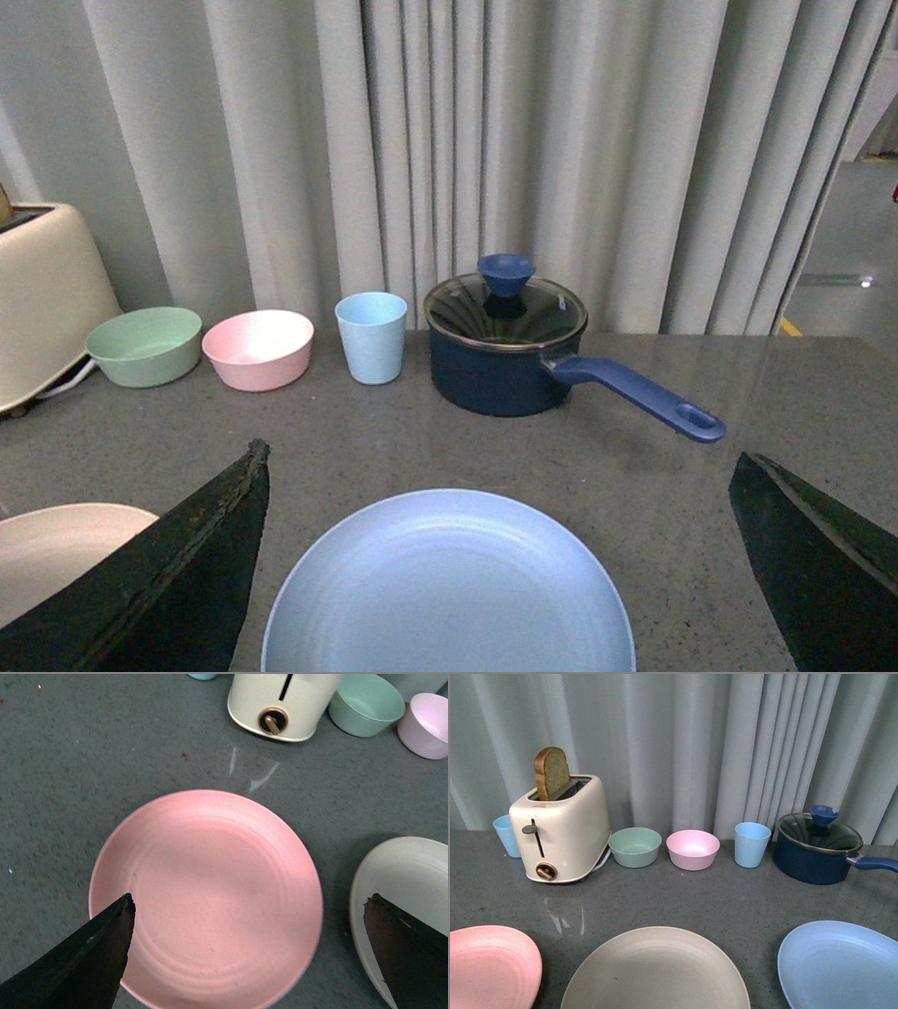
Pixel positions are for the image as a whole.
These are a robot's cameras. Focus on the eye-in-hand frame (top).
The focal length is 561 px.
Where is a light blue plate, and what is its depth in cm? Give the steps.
Location: (449, 589)
Endpoints: (285, 579), (610, 579)
Apparent size = 610 − 285 = 325 px
Physical size ≈ 21.1 cm
Depth = focal length × physical size ÷ apparent size = 561 × 21.1 ÷ 325 = 36.4 cm
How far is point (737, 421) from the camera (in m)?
0.563
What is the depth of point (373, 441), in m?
0.529
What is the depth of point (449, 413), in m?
0.570
